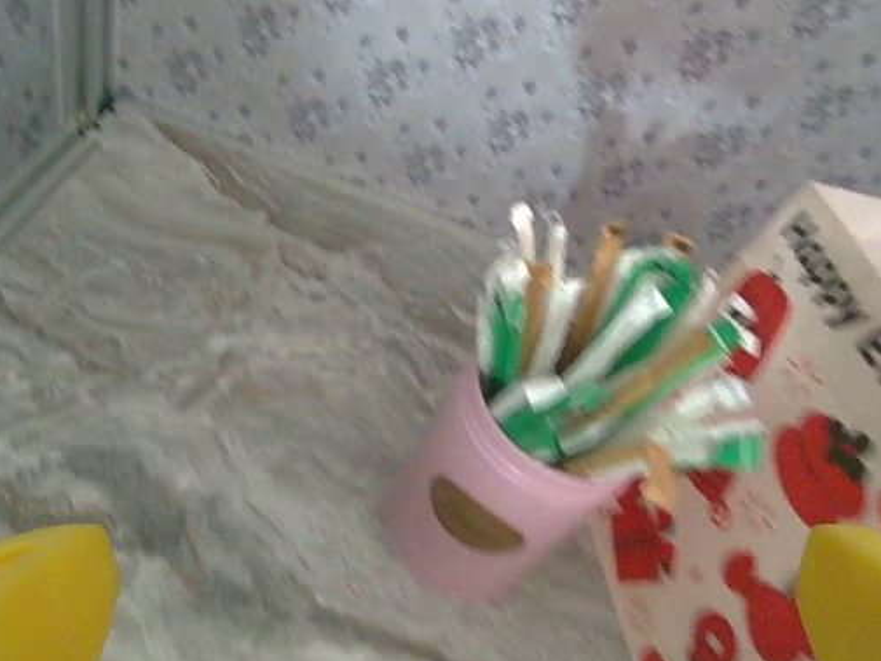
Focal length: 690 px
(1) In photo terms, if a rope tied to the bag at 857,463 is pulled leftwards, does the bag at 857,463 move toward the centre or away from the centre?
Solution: toward the centre
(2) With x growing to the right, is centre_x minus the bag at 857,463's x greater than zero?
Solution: no
